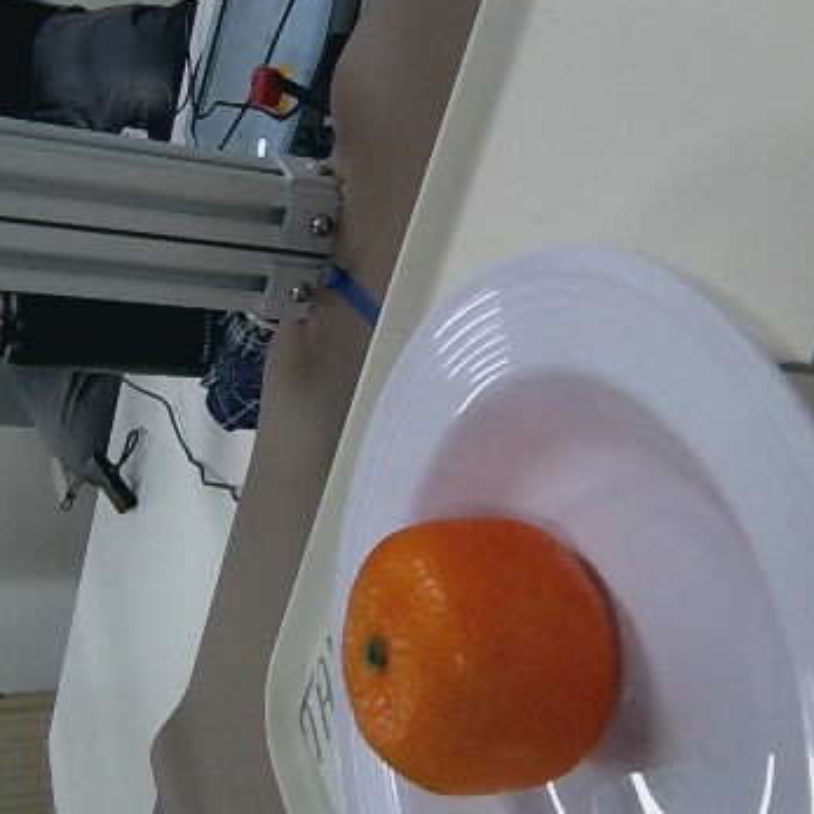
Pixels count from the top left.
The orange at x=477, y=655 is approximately 7.0 cm in width.
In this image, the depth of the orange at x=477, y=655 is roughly 25.4 cm.
